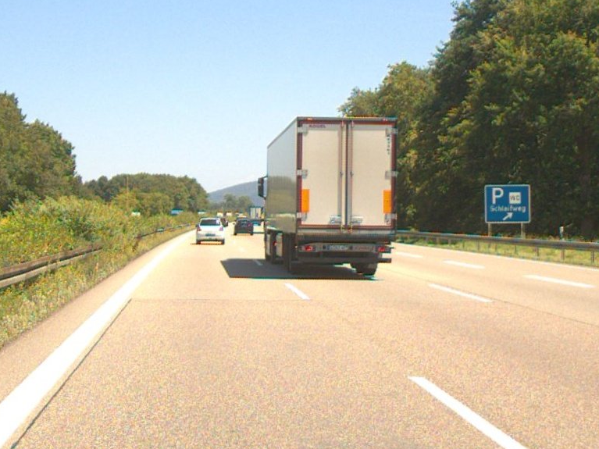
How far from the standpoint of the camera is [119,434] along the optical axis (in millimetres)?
8933

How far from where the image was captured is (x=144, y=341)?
15493mm

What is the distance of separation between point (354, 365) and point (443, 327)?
505 cm

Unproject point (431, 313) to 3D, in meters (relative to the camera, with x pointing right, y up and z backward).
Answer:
(2.14, -1.39, -20.74)

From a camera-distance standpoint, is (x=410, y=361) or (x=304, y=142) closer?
(x=410, y=361)

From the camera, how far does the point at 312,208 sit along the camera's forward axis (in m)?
31.5

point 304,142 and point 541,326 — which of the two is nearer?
point 541,326

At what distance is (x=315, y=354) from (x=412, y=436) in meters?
5.39

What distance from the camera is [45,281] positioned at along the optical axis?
2285cm

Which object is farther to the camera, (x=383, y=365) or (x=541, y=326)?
(x=541, y=326)

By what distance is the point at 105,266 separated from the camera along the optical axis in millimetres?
34668

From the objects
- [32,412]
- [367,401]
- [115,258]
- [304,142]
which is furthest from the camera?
[115,258]

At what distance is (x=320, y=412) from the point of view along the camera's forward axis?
10.0 metres

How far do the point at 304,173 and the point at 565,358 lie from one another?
17.3 m

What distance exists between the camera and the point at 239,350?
47.8 ft

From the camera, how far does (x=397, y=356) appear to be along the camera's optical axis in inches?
562

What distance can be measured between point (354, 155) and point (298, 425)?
22.5 m

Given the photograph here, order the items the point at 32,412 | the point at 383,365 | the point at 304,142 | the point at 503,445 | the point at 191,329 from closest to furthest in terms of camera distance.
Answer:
the point at 503,445 → the point at 32,412 → the point at 383,365 → the point at 191,329 → the point at 304,142

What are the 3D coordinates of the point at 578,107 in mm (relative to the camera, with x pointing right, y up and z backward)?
(16973, 6811, -78009)

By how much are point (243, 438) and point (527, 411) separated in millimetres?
2701

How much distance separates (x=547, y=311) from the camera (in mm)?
21532

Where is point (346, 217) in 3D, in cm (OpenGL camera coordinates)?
(116, 17, -3151)

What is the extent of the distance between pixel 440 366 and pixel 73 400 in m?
4.41
